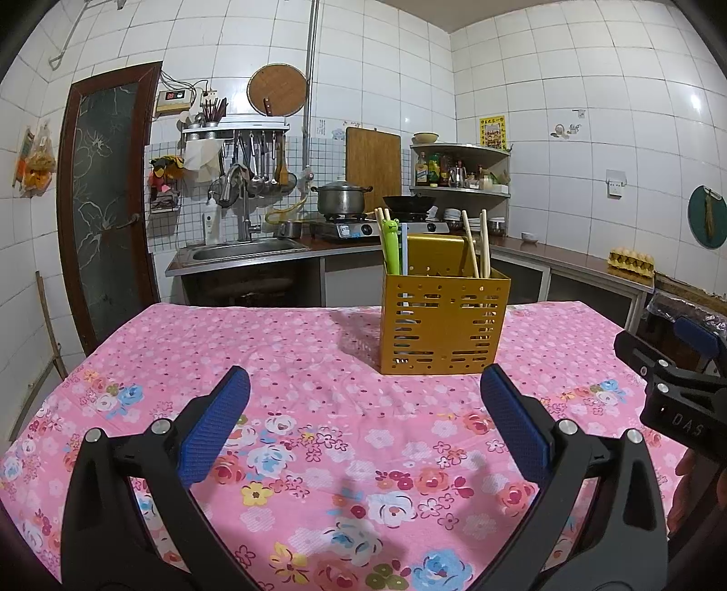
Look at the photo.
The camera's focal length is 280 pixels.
For point (375, 399) versus point (186, 190), closer to the camera is point (375, 399).
Point (127, 226) lies at roughly one hundred seven centimetres from the camera.
Of point (248, 170) and point (430, 85), the more distant from the viewpoint is point (430, 85).
Looking through the camera, point (528, 79) is about one hundred thirty-three centimetres away.
